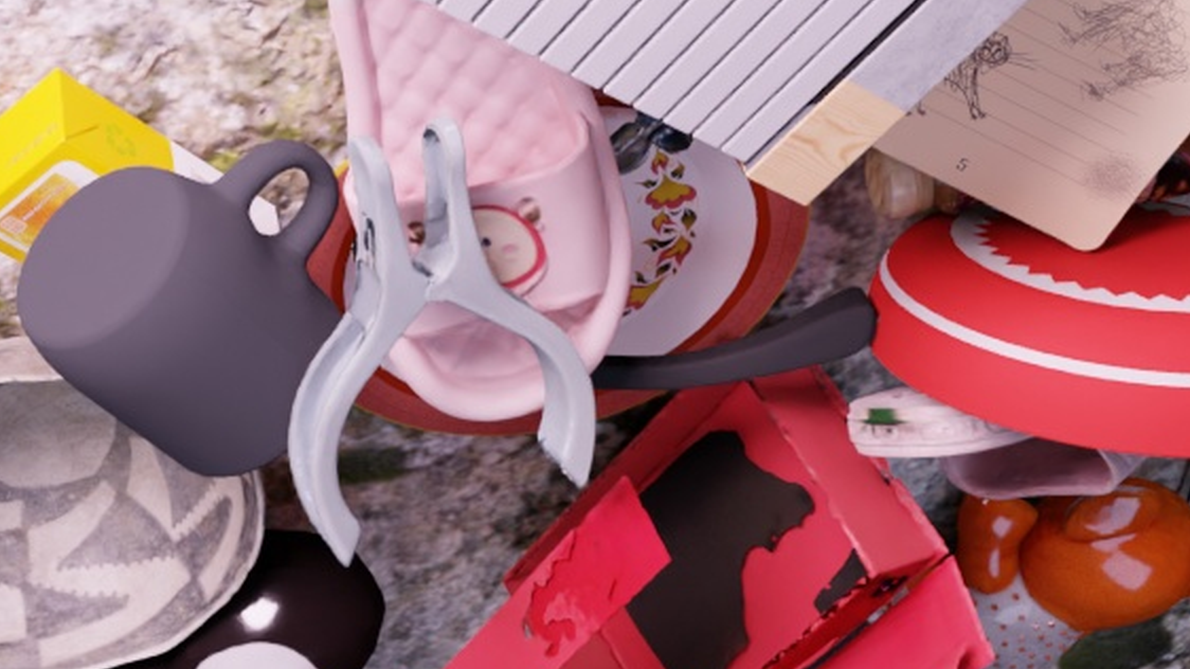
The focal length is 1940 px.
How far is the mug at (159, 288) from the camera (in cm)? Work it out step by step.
Opposite edges: (254, 147), (254, 471)
Physical span across the view ~ 11.8 cm
Span in pixels = 471 - 147 = 324 px
Distance = focal length * physical span / span in pixels = 1940 * 11.8 / 324 = 70.7 cm
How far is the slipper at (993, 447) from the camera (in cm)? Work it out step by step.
Opposite edges: (848, 405), (1119, 484)
Physical span across the view ~ 13.0 cm
Span in pixels = sqrt((1119 - 848)**2 + (484 - 405)**2) = 282 px
Distance = focal length * physical span / span in pixels = 1940 * 13.0 / 282 = 89.4 cm
